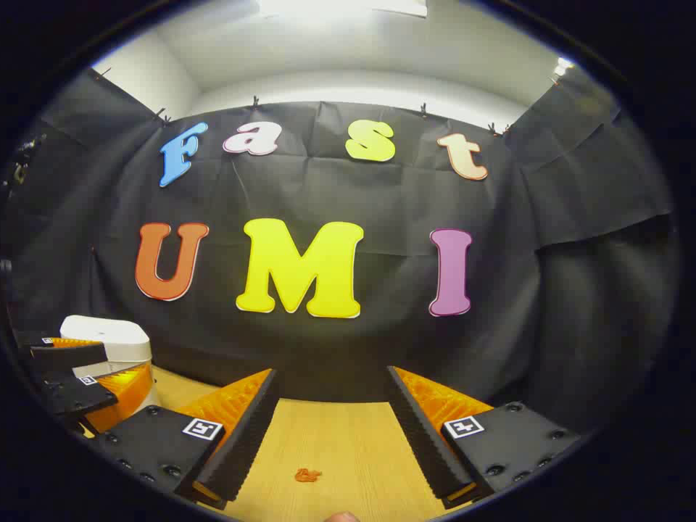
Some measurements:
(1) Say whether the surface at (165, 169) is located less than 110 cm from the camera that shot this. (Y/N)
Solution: Y
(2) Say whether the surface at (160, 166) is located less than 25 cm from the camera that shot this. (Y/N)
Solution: N
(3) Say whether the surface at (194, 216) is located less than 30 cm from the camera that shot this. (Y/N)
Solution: N
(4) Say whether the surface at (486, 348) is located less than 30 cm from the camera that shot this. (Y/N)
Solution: N
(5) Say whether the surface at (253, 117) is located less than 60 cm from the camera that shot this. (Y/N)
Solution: N
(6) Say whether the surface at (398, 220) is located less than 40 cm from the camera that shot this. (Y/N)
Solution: N
